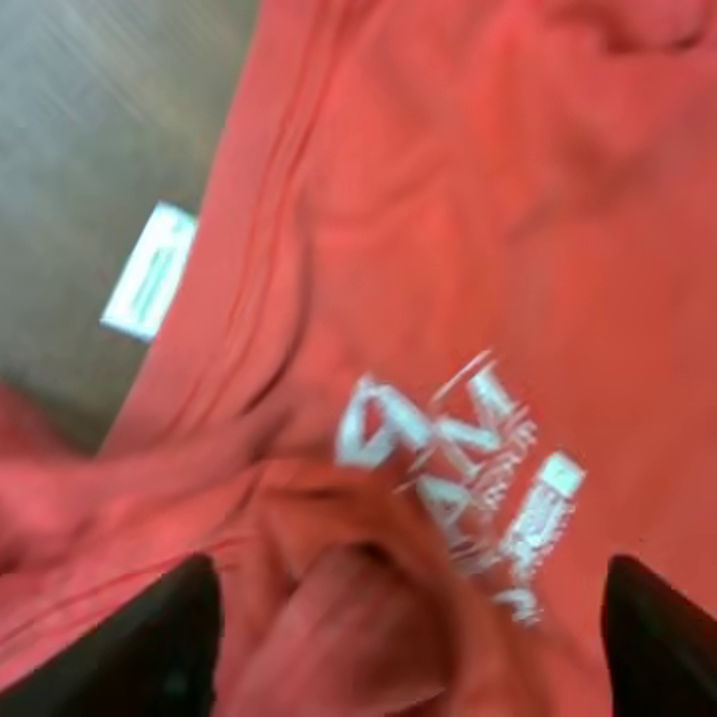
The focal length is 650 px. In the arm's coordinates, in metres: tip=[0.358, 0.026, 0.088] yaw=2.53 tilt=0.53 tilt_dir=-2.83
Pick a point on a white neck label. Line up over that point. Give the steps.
White neck label: pixel (148, 269)
Going straight down, the gripper lands at: (299, 462)
Offset right in the image: about -0.041 m
Offset up in the image: about 0.055 m
Image right, in the arm's axes = (cos(yaw), sin(yaw)) = (cos(2.53), sin(2.53)) = (-0.819, 0.574)
Image up, in the arm's axes = (-sin(yaw), cos(yaw)) = (-0.574, -0.819)
Move = offset right * image right + offset up * image up = -0.041 * (-0.819, 0.574) + 0.055 * (-0.574, -0.819) = (0.002, -0.069) m
Target = tip + move = (0.358, 0.026) + (0.002, -0.069) = (0.360, -0.043) m
Length of the move = sqrt(0.002^2 + (-0.069)^2) = 0.069 m
Lined up before moving (within 0.02 m)? 0.069 >= 0.02, so no
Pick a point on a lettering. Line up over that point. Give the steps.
Lettering: pixel (457, 469)
Going straight down, the gripper lands at: (299, 462)
Offset right in the image: about 0.049 m
Offset up in the image: about -0.004 m
Image right, in the arm's axes = (cos(yaw), sin(yaw)) = (cos(2.53), sin(2.53)) = (-0.819, 0.574)
Image up, in the arm's axes = (-sin(yaw), cos(yaw)) = (-0.574, -0.819)
Move = offset right * image right + offset up * image up = 0.049 * (-0.819, 0.574) + (-0.004) * (-0.574, -0.819) = (-0.038, 0.031) m
Target = tip + move = (0.358, 0.026) + (-0.038, 0.031) = (0.320, 0.057) m
Length of the move = sqrt((-0.038)^2 + 0.031^2) = 0.049 m
Lined up before moving (within 0.02 m)? 0.049 >= 0.02, so no
